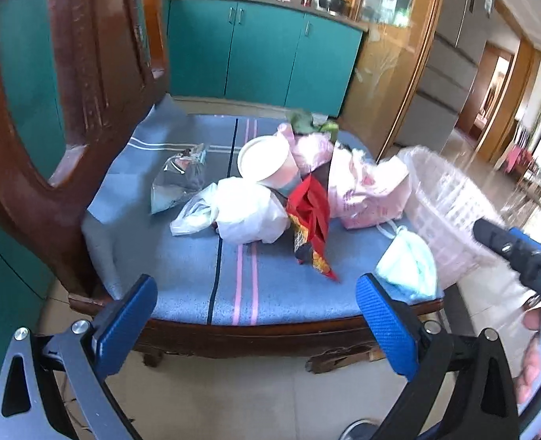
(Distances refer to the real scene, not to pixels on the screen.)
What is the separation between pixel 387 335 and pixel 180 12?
168.4 cm

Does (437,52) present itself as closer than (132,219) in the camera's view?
No

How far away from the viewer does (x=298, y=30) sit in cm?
118.0

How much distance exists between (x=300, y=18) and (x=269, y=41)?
0.831ft

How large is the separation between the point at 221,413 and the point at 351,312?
463 millimetres

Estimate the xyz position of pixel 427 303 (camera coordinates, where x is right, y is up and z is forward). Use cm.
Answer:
(19.0, -10.1, 23.6)

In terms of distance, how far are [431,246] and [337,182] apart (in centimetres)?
20.6

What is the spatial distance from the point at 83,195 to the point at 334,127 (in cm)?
25.3

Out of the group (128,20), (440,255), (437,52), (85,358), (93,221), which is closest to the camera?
(85,358)

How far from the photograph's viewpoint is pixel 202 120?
0.417 m

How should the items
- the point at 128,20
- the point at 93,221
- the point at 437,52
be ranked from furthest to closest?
1. the point at 437,52
2. the point at 128,20
3. the point at 93,221

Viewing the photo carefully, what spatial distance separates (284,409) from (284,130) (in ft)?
1.949

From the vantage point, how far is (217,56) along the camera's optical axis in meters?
1.264

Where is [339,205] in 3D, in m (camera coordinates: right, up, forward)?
(0.073, 0.014, 0.252)

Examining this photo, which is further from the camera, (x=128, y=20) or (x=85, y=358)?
(x=128, y=20)

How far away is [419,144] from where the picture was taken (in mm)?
1689

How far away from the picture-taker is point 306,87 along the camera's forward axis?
1.490 meters

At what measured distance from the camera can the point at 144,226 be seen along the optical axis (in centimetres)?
23.6

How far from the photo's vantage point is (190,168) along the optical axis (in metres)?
0.233

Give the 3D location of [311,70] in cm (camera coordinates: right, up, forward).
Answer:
(29.0, 99.6, 139.8)

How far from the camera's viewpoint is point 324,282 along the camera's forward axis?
9.03 inches

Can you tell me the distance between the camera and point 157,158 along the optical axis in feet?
1.056

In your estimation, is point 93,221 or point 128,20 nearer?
point 93,221
